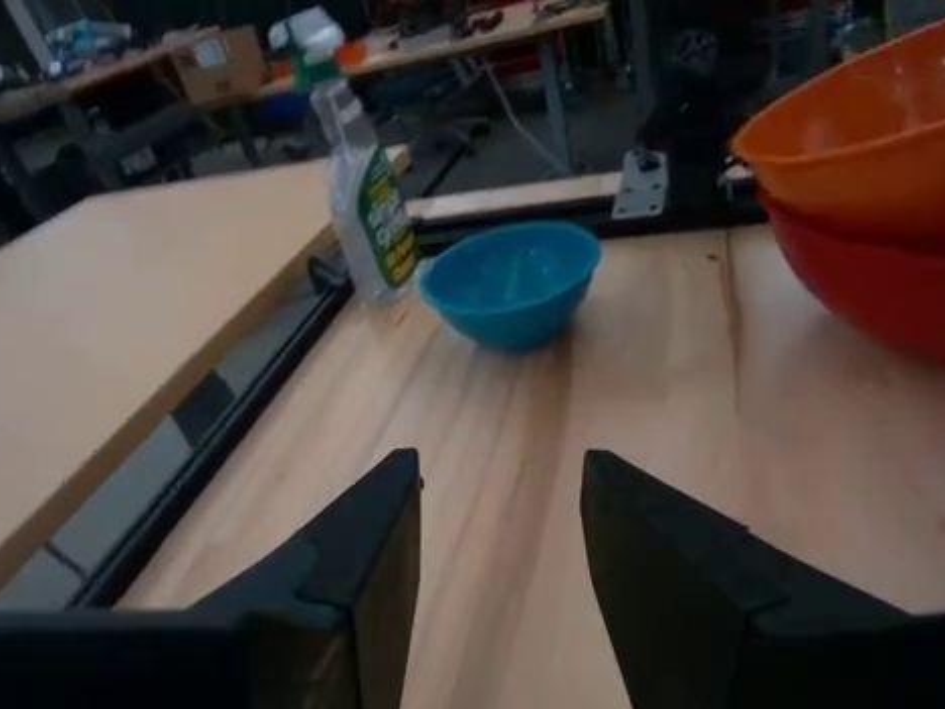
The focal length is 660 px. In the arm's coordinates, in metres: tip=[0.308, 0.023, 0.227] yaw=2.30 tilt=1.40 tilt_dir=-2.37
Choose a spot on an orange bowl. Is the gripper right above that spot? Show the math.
Orange bowl: pixel (933, 142)
Going straight down, the gripper lands: below the picture
Error right in the picture ≈ 0.218 m
Error up in the picture ≈ 0.244 m
Picture right, in the arm's axes = (cos(yaw), sin(yaw)) = (cos(2.30), sin(2.30)) = (-0.666, 0.746)
Picture up, in the arm's axes = (-sin(yaw), cos(yaw)) = (-0.746, -0.666)
Move = error right × picture right + error up × picture up = 0.218 × (-0.666, 0.746) + 0.244 × (-0.746, -0.666) = (-0.327, 0.000) m
Goal = tip + move = (0.308, 0.023) + (-0.327, 0.000) = (-0.019, 0.023) m
Distance to move = √((-0.327)² + 0.000²) = 0.327 m
Lined up (within 0.02 m)? 0.327 ≥ 0.02, so no
